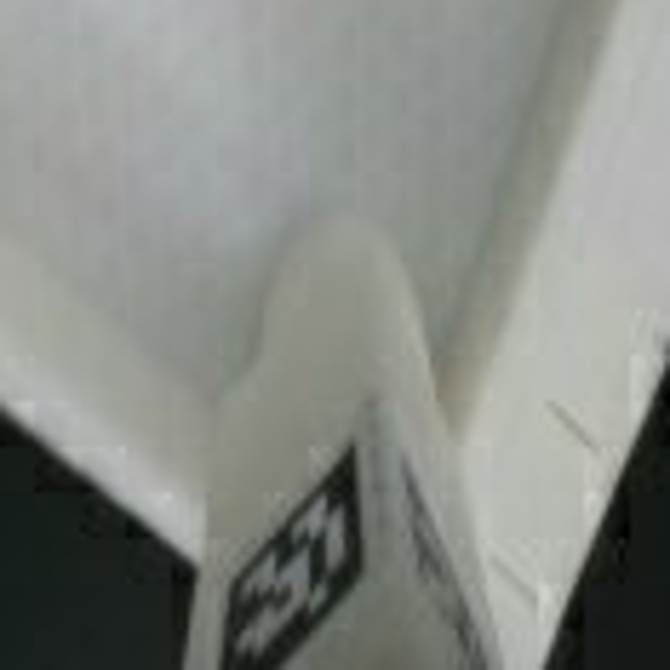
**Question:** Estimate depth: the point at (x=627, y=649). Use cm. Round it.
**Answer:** 21 centimetres

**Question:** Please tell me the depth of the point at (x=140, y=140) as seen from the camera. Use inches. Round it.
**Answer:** 7 inches

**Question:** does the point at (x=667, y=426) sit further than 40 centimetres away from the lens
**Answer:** No

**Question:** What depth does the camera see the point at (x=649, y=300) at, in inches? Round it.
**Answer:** 6 inches

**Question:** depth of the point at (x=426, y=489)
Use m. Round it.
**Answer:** 0.12 metres

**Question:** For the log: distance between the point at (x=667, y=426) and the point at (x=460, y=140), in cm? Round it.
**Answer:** 6 centimetres

